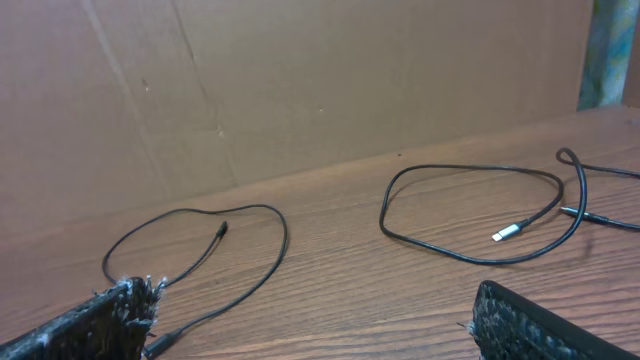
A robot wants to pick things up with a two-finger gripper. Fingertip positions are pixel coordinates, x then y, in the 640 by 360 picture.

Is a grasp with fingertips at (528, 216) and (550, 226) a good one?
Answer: Yes

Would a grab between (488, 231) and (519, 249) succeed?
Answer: No

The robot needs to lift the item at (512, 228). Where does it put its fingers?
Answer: [[508, 217], [550, 233]]

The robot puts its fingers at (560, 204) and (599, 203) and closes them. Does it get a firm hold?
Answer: Yes

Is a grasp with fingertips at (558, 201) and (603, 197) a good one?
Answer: Yes

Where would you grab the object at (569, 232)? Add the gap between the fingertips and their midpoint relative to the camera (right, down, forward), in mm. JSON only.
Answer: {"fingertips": [[564, 199], [596, 203]], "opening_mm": 28, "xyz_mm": [297, 26, 362]}

